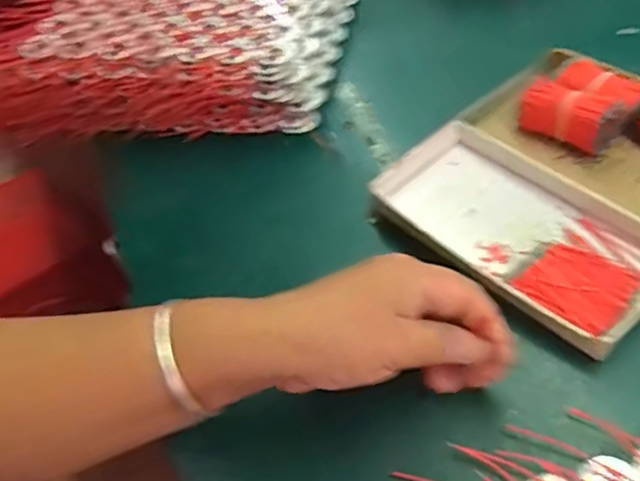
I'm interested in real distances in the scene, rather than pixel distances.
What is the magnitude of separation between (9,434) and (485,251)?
27.1 cm

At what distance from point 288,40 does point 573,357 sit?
12.58 inches

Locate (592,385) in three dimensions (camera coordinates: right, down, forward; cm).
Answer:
(15.1, 8.1, 31.9)

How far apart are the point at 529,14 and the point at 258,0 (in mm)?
262

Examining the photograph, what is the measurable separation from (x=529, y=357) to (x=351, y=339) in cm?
11.1

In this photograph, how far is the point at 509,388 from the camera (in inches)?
12.77

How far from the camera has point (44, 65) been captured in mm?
523

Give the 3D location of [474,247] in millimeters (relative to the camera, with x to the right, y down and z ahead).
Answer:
(102, 5, 392)

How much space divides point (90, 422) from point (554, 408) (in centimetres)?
23.3

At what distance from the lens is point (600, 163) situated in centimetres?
40.9

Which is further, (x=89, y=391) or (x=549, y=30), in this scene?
(x=549, y=30)

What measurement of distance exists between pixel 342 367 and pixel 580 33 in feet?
1.491

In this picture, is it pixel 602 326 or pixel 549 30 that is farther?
pixel 549 30

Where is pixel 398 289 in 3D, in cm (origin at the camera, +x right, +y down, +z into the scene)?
(4.0, 2.4, 29.8)

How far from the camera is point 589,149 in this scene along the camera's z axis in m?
0.406

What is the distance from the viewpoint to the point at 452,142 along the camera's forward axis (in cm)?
44.6

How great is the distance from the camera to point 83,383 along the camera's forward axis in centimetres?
30.7

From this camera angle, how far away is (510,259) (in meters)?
0.379

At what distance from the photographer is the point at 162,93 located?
1.628 ft

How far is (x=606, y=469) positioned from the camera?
28.9 centimetres

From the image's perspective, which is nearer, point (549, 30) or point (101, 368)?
point (101, 368)

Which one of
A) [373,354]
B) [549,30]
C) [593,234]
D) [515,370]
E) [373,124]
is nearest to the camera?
[373,354]

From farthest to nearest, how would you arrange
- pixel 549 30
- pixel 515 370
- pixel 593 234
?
pixel 549 30, pixel 593 234, pixel 515 370
